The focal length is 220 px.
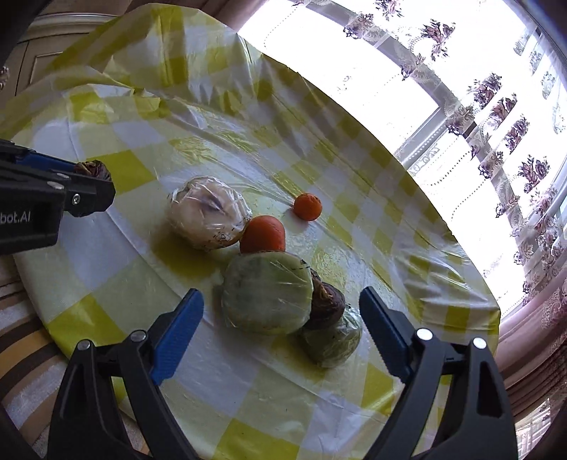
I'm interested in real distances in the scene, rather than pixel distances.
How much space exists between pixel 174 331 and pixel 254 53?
2.037 ft

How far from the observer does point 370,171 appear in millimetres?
512

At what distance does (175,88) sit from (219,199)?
31.7 centimetres

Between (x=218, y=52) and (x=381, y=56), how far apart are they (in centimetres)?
44.1

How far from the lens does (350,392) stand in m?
0.15

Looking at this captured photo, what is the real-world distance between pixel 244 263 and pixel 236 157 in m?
0.20

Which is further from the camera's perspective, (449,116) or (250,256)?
(449,116)

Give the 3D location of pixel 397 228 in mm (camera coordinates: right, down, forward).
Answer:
(281, -11, 482)

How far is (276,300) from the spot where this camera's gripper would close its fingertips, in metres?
0.008

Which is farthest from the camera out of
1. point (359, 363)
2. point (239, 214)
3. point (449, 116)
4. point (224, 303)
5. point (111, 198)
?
point (449, 116)

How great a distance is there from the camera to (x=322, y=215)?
1.148ft

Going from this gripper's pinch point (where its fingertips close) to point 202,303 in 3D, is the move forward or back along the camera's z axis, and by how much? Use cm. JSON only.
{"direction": "back", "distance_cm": 2.1}

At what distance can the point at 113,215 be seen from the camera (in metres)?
0.13

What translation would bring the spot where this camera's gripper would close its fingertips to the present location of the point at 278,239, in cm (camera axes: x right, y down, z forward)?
(-0.4, -3.2, 4.1)

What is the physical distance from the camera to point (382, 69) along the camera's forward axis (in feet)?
1.45

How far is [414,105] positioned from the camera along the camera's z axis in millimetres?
521

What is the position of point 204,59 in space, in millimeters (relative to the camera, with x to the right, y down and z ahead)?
(-153, -339, 308)

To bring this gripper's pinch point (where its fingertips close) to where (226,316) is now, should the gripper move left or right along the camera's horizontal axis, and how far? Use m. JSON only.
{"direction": "left", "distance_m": 0.038}

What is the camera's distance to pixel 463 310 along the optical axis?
1.040ft

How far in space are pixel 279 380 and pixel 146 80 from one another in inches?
17.57

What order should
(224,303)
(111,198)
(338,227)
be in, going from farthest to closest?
1. (338,227)
2. (224,303)
3. (111,198)

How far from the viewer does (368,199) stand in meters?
0.48

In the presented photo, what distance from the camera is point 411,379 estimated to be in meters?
0.05

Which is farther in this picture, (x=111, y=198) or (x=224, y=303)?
(x=224, y=303)

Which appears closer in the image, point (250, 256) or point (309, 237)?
point (250, 256)

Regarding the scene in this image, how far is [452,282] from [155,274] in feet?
1.80

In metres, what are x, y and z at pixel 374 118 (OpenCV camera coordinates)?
(0.275, -0.343, 0.548)
